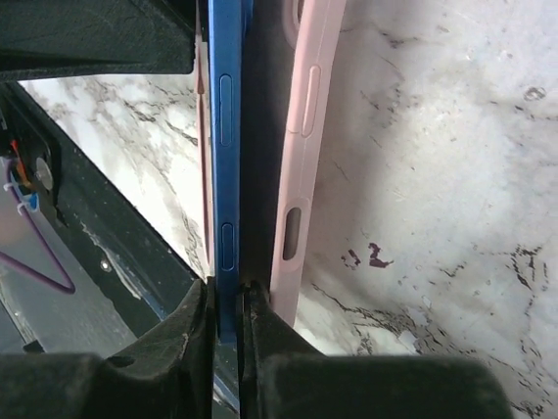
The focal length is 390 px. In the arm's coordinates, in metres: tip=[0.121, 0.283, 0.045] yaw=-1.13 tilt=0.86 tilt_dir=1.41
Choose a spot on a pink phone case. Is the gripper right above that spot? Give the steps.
Pink phone case: at (321, 15)
Spot straight below the gripper: (290, 256)
Offset right in the picture ≈ 0.031 m
Offset up in the picture ≈ 0.090 m
Picture right, in the arm's axes = (cos(yaw), sin(yaw)) = (cos(-1.13), sin(-1.13)) = (0.427, -0.904)
Picture up, in the arm's axes = (-sin(yaw), cos(yaw)) = (0.904, 0.427)
Move = offset right × picture right + offset up × picture up = 0.031 × (0.427, -0.904) + 0.090 × (0.904, 0.427) = (0.095, 0.010) m
Goal = tip + move = (0.121, 0.283) + (0.095, 0.010) = (0.216, 0.293) m
Distance to move = √(0.095² + 0.010²) = 0.096 m
Lined up (within 0.02 m)? 0.096 ≥ 0.02, so no
